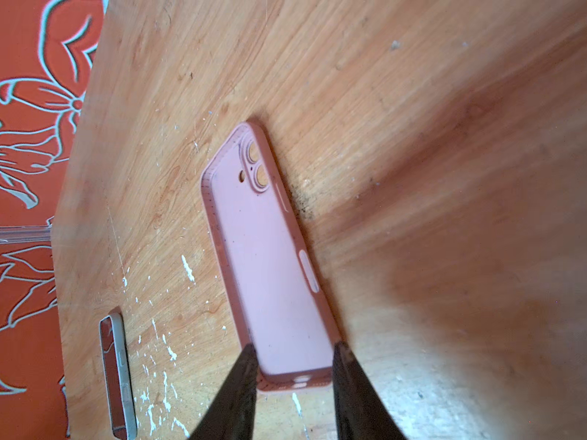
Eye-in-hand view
Along the approach vector, what's the offset from the TCP to the pink phone case at pixel <272, 259>? I need it in centimeters. No need to be exact. Tell me briefly.
Answer: Something like 6 cm.
Which direction, left or right, aligns the end effector with the pink phone case at pixel <272, 259>? Answer in a sentence.
Answer: For the pink phone case at pixel <272, 259>, it's left.
